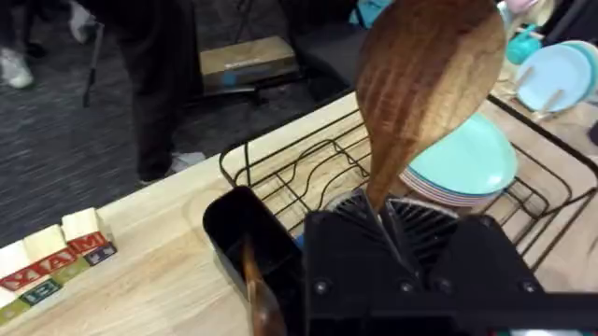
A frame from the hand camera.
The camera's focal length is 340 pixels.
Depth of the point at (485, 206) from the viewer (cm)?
Approx. 48.9 centimeters
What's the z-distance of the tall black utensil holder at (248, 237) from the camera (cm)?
Approx. 33.9 centimeters
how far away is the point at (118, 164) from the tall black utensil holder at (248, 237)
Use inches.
Approx. 53.0 inches
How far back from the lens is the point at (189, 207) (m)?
Approx. 0.432 meters
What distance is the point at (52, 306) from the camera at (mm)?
Approx. 344 millimeters
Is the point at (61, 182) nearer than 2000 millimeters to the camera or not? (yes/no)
Yes
